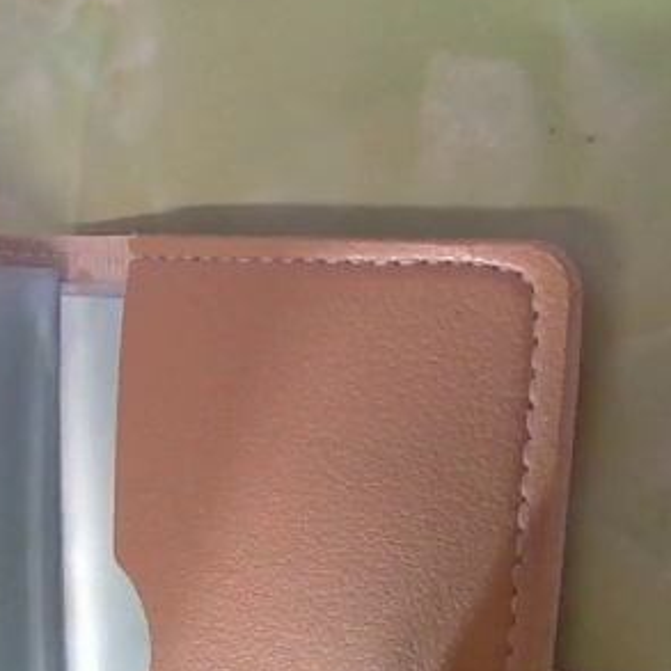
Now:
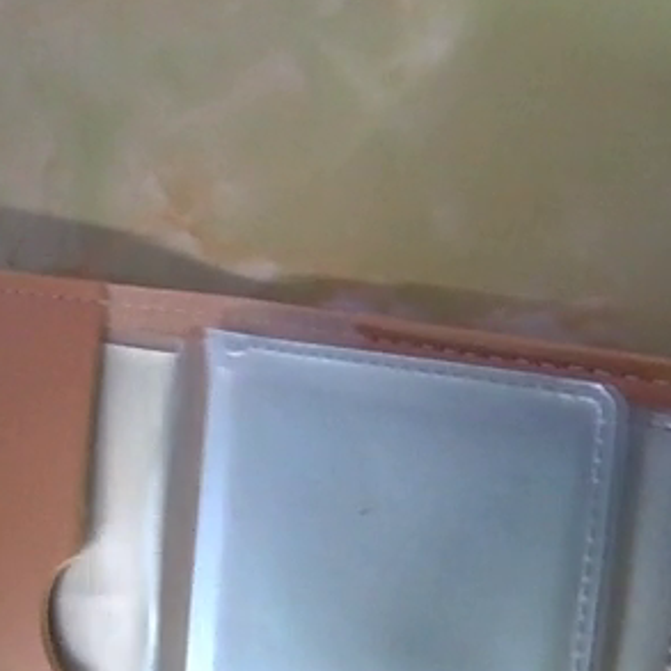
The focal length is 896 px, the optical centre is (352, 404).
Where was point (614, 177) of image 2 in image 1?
[283, 148]
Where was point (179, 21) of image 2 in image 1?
out of view
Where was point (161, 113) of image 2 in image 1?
out of view
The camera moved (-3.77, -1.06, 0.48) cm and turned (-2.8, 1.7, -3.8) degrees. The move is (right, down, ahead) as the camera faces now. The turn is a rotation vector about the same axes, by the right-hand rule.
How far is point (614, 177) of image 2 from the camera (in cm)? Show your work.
Same point in image 1: (283, 148)
Lens distortion: small
With the camera's turn undone = (283, 148) rotated by (2.8, -1.7, 3.8) degrees = (274, 94)
Disparity in x = 274 - 614 = -340 px
Pixels from centre = 274 - 352 = -78 px
Depth = (focal length · move right - pixels from centre · move ahead) / disparity = (896 · (-3.77) - (-78) · 0.48) / (-340) = (-3377.92 - (-37.44)) / (-340) = -3340.48 / (-340) = 9.8 cm
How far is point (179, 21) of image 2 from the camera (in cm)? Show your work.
Same point in image 1: out of view, so can't triangulate
Estimated depth ≈ 13.2 cm
